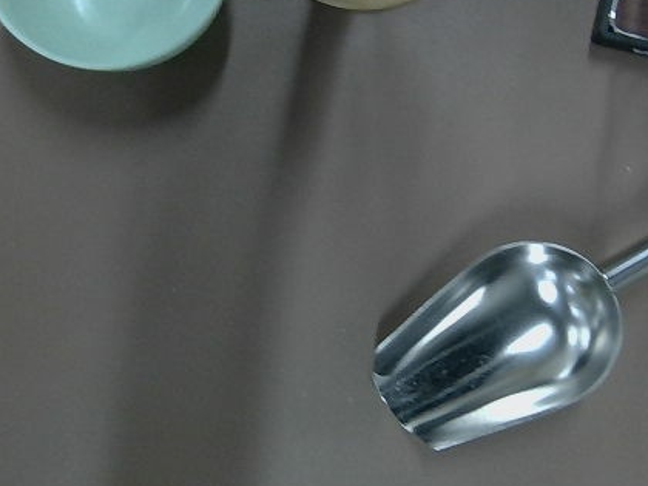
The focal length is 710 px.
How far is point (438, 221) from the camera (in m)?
0.440
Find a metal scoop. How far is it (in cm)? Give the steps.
Position in the image: (517, 338)
Edge pixels: (533, 242), (613, 363)
Size in pixels = sqrt((613 - 533)**2 + (363 - 242)**2) = 145 px
Actual size ~ 8.1 cm
Distance = focal length * actual size / size in pixels = 710 * 8.1 / 145 = 39.7 cm
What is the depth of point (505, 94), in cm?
44.5
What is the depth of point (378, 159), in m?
0.439
